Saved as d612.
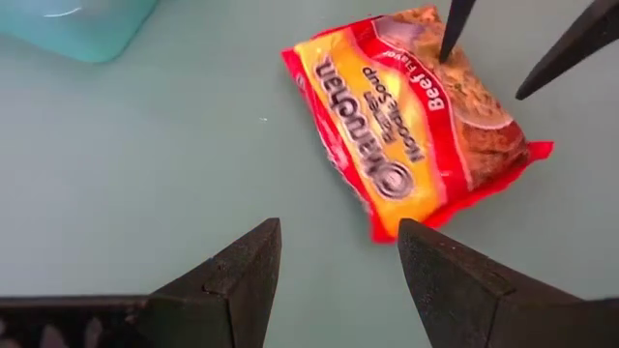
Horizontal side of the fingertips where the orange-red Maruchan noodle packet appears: right
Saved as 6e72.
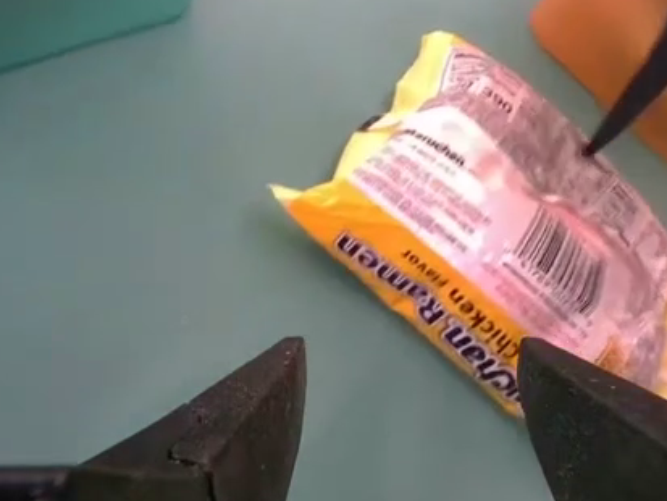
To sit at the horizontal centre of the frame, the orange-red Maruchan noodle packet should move left.
